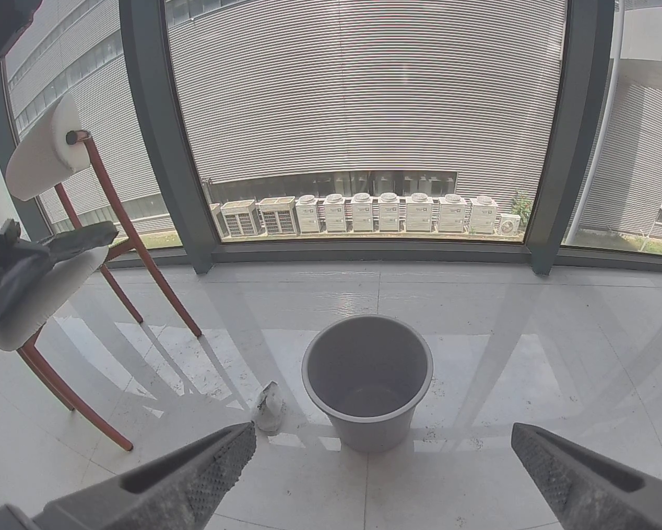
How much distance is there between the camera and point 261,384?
2.301 ft

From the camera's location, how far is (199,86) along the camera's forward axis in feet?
2.918

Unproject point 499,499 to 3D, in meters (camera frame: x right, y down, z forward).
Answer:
(0.320, 0.469, 0.349)

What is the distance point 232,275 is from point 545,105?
1357mm

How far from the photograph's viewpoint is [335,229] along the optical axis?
3.603 ft

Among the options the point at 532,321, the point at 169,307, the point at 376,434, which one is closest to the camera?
the point at 376,434

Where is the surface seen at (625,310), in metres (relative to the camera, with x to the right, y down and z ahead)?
(1.069, 0.138, 0.618)

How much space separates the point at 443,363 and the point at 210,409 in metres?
0.648

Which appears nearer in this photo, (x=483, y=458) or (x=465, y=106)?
(x=483, y=458)

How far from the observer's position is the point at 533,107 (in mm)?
678

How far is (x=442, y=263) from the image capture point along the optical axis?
39.53 inches

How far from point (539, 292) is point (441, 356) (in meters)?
0.487

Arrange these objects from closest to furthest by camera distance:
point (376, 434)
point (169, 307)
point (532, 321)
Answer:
point (376, 434)
point (532, 321)
point (169, 307)

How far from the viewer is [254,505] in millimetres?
449

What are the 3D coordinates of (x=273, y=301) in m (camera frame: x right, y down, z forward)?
(-0.208, 0.128, 0.976)

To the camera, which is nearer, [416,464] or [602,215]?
[416,464]

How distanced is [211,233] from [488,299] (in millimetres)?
1162

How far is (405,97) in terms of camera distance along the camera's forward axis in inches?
30.96

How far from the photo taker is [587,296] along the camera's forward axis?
28.34 inches

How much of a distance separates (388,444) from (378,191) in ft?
2.685

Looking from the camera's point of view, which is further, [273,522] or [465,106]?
[465,106]

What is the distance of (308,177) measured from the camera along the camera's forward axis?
3.316 feet

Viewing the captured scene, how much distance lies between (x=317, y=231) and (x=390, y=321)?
2.270 feet
